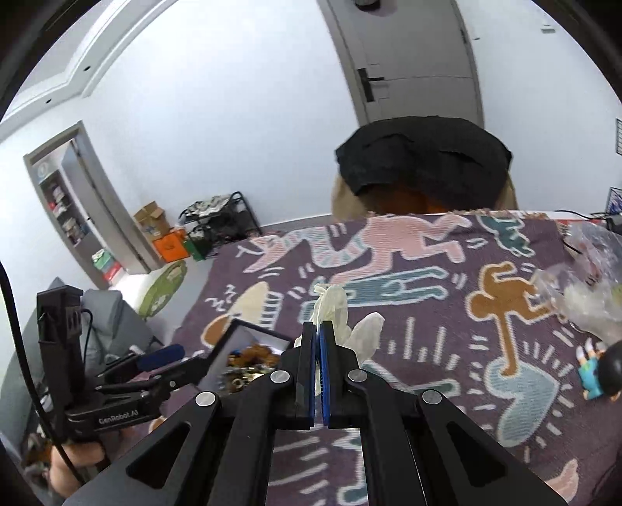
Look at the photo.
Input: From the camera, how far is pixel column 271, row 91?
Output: around 126.4 centimetres
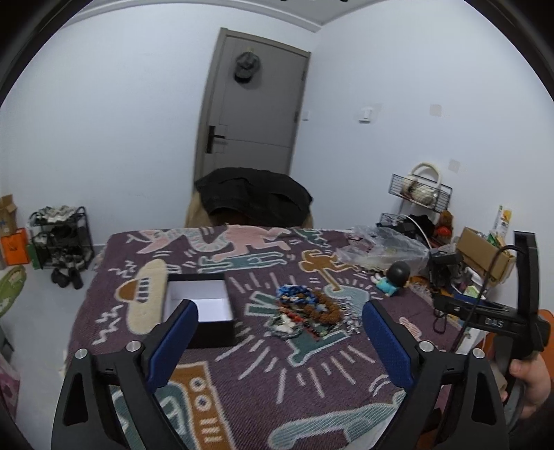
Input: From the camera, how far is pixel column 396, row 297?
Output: around 46.7 centimetres
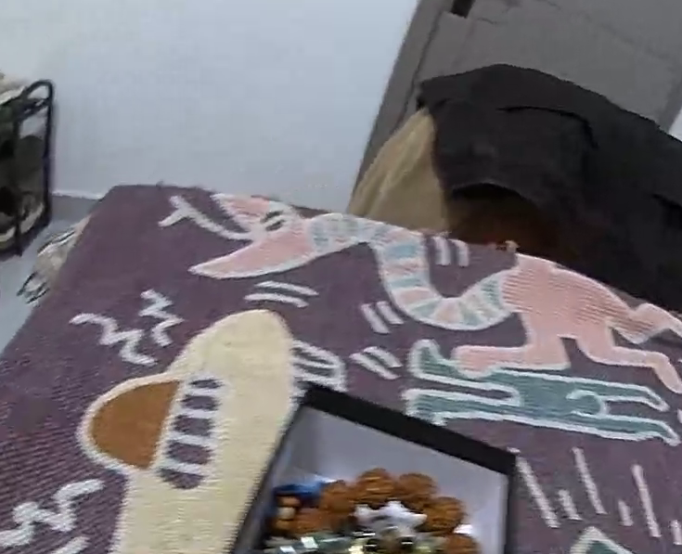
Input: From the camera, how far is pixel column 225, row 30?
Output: around 154.1 centimetres
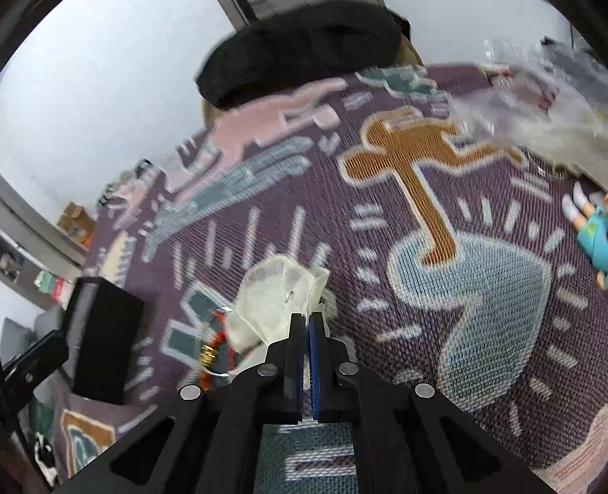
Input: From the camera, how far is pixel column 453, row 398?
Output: around 9.0 centimetres
